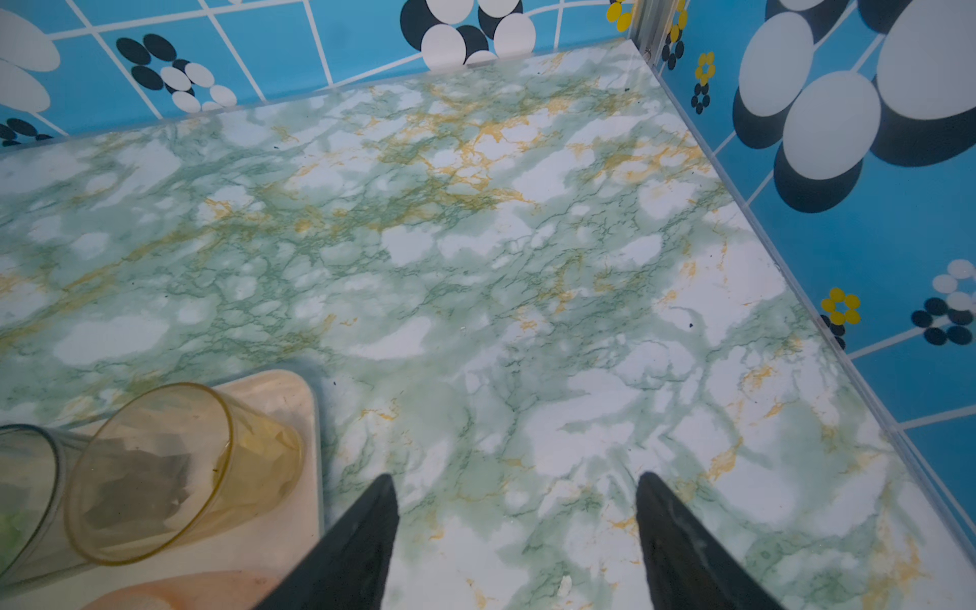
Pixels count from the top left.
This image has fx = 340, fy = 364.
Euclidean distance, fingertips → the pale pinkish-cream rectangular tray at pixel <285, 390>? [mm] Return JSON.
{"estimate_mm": 231}

